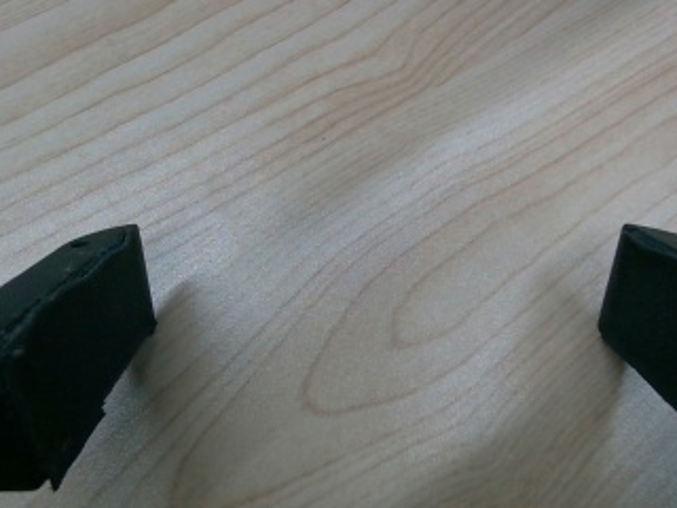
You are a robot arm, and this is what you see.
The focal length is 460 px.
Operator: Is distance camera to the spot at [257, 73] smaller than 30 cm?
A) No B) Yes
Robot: B
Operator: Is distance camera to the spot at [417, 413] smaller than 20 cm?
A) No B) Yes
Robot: B
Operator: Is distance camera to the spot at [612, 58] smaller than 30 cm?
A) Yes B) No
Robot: A
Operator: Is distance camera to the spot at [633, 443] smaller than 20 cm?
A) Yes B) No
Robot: A
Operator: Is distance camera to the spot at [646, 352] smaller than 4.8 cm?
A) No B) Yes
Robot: A
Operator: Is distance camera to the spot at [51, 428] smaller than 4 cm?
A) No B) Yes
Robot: A
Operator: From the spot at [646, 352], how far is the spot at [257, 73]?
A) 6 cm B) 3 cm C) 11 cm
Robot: C
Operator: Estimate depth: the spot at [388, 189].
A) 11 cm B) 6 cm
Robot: A
